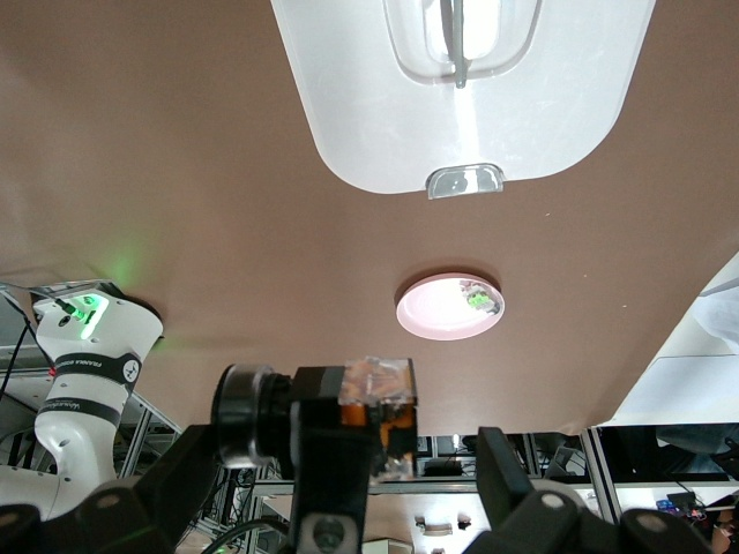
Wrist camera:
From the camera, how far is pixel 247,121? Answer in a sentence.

The camera sees pixel 247,121 at a depth of 20.3 in.

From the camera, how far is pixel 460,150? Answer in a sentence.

The camera sees pixel 460,150 at a depth of 14.2 in.

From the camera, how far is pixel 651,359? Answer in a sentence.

The camera sees pixel 651,359 at a depth of 37.2 in.

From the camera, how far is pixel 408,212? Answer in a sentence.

The camera sees pixel 408,212 at a depth of 24.6 in.

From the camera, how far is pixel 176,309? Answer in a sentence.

The camera sees pixel 176,309 at a depth of 32.2 in.

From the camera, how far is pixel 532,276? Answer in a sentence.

The camera sees pixel 532,276 at a depth of 28.7 in.

